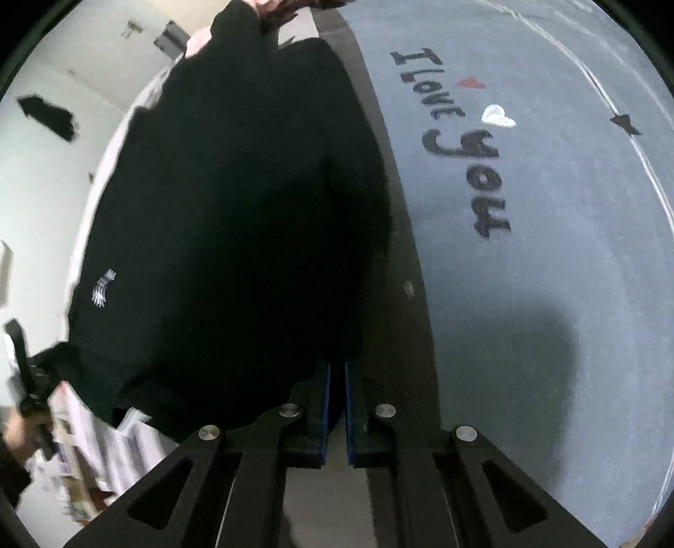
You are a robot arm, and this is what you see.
Question: how far away is the spot at pixel <495, 350> from the camera in this shot
Answer: 9.3 cm

Question: Could you estimate how far the spot at pixel <484, 374> is from the camera?
Answer: 9.5 cm

Question: Which has the larger depth value, the spot at pixel <520, 261> or the spot at pixel <384, 204>?
Answer: the spot at pixel <384, 204>

Question: Checking: how far is the spot at pixel <243, 210> from my camera right now?
Answer: 14.0 cm

Question: Estimate the distance from the camera to the spot at pixel <517, 326>.
Answer: 8.9 cm

Question: Quick one: depth of the spot at pixel <470, 110>?
Answer: 10.8 cm

